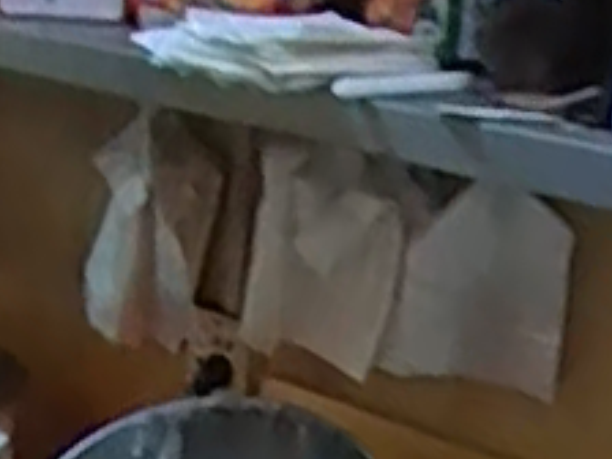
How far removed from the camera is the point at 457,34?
1109 mm

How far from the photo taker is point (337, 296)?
133.6 centimetres

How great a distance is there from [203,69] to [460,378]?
41.9cm

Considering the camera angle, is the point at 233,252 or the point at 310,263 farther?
the point at 233,252

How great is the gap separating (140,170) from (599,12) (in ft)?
1.838

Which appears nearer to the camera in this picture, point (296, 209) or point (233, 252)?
point (296, 209)

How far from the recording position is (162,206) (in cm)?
147.9

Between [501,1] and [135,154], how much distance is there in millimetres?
570

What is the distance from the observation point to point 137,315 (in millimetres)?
1545

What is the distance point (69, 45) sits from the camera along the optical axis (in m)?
1.298

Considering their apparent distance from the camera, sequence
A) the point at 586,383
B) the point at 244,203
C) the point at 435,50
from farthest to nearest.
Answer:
the point at 244,203 > the point at 586,383 > the point at 435,50

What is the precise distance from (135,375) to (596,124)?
2.394 feet

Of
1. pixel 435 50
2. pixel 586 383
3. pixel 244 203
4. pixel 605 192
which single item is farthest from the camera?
pixel 244 203

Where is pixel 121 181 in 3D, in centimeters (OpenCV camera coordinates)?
(-17.7, -4.6, 147.8)

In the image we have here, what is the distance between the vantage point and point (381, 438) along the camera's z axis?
4.453 feet

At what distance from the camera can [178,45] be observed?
1.077m

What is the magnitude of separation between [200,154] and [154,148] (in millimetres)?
46

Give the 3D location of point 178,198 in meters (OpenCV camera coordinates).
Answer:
(-0.123, -0.030, 1.485)

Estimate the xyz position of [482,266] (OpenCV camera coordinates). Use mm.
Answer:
(148, 31, 1308)

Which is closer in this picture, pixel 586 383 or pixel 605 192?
pixel 605 192

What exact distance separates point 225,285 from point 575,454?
1.331 feet

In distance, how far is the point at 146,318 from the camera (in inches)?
60.65

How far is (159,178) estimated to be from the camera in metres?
1.476
